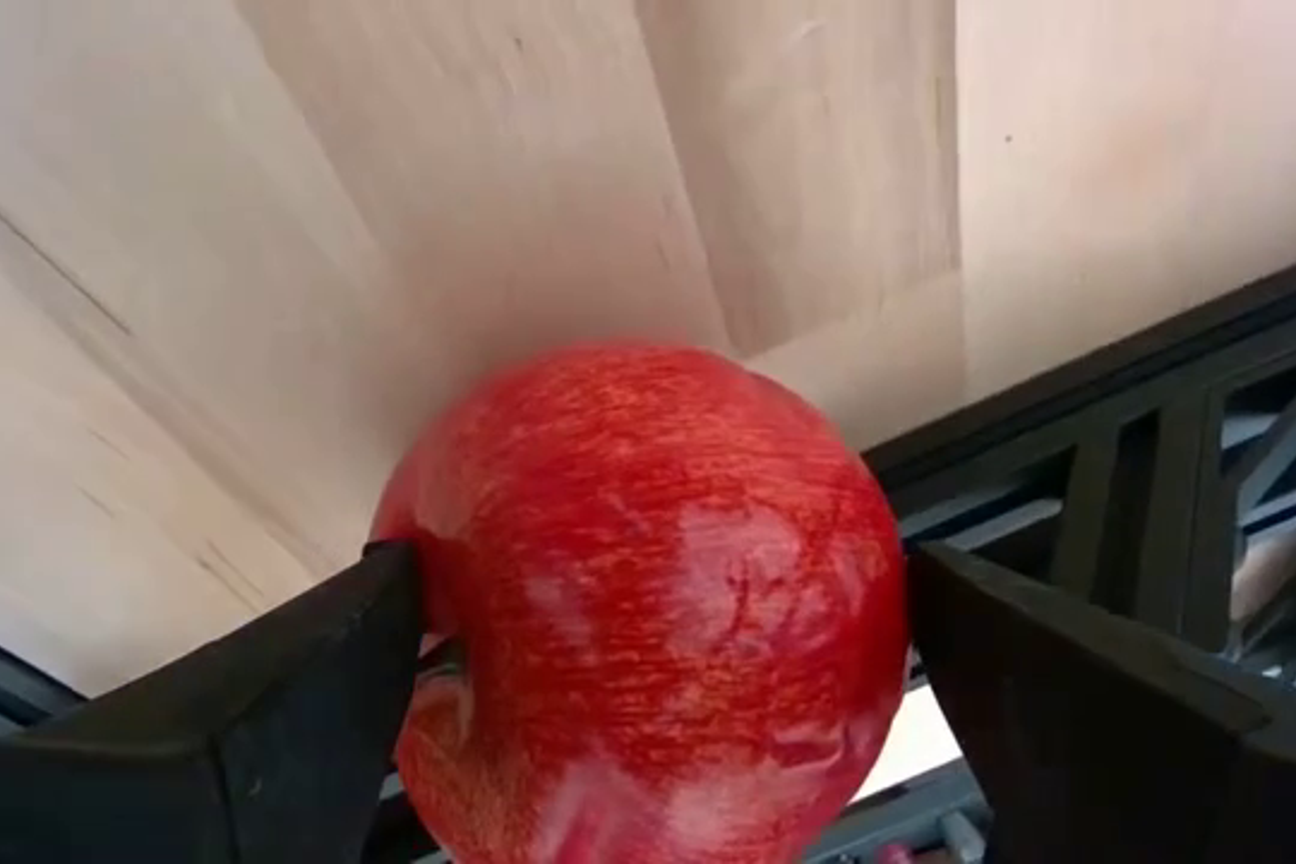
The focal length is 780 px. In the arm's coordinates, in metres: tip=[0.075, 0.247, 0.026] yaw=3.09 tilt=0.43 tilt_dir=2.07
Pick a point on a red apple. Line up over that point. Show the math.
Red apple: at (646, 598)
Where the gripper would land: (679, 570)
Gap right in the picture ≈ -0.009 m
Gap up in the picture ≈ 0.017 m, ignoring height (the point only appears below the landing spot because of the viewpoint)
Picture right, in the arm's axes = (cos(yaw), sin(yaw)) = (cos(3.09), sin(3.09)) = (-0.999, 0.052)
Picture up, in the arm's axes = (-sin(yaw), cos(yaw)) = (-0.052, -0.999)
Move = gap right × picture right + gap up × picture up = -0.009 × (-0.999, 0.052) + 0.017 × (-0.052, -0.999) = (0.008, -0.017) m
Target = tip + move = (0.075, 0.247) + (0.008, -0.017) = (0.083, 0.230) m
Distance to move = √(0.008² + (-0.017)²) = 0.019 m
Lined up before moving (within 0.02 m)? 0.019 < 0.02, so yes
